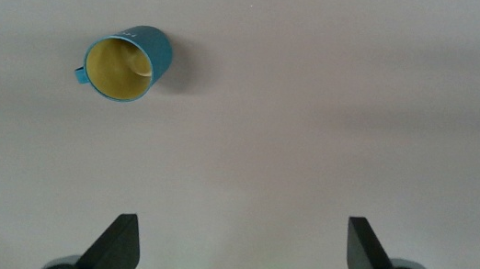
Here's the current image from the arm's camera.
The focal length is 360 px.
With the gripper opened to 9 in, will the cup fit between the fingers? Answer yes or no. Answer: Yes
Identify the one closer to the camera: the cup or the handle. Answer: handle
